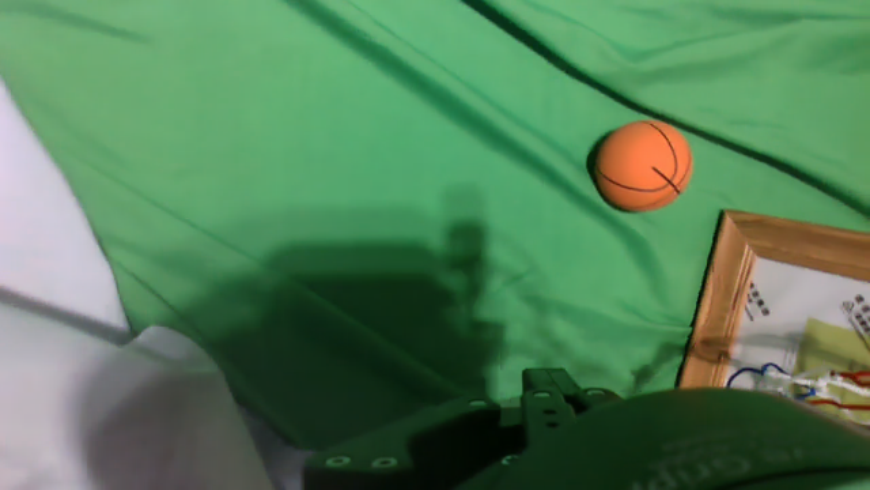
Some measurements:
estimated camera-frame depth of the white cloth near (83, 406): 293 mm
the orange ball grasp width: 58 mm
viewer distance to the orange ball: 386 mm
